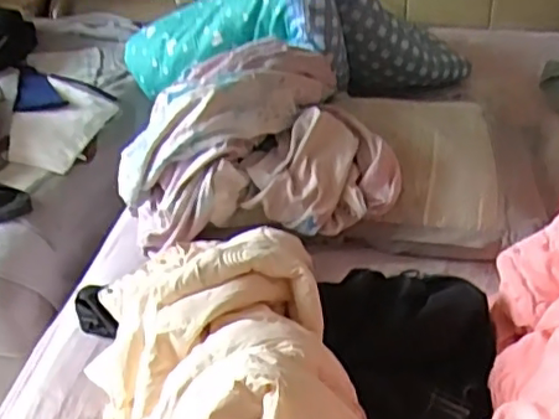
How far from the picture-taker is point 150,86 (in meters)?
1.471

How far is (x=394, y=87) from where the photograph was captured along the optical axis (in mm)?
1471

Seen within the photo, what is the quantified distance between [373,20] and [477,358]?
0.723 m

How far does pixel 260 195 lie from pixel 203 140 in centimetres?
12.5

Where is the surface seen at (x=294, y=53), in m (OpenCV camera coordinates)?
(0.025, -0.265, 1.203)

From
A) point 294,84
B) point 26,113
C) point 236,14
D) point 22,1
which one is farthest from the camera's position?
point 22,1

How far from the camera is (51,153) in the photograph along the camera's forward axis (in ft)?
4.677

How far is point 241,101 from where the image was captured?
3.645ft

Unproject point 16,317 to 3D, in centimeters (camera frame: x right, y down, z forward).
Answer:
(-46.6, 19.2, 124.3)

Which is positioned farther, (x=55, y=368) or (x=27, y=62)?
(x=27, y=62)

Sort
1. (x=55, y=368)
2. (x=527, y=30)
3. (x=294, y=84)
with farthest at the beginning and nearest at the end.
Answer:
1. (x=527, y=30)
2. (x=294, y=84)
3. (x=55, y=368)

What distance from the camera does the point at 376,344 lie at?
925mm

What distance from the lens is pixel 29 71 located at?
163.5 centimetres

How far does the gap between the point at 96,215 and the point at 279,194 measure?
482 millimetres

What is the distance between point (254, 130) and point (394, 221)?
266 millimetres

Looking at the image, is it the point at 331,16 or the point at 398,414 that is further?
the point at 331,16

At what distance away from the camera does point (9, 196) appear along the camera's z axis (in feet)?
4.330

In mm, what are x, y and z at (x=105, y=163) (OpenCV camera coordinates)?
(-367, -98, 1485)

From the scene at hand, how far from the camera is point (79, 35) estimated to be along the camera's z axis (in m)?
1.767

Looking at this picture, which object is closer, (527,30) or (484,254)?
(484,254)

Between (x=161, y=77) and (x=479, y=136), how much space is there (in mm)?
651

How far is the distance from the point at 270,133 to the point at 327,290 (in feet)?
0.945

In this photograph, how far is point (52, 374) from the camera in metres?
1.022
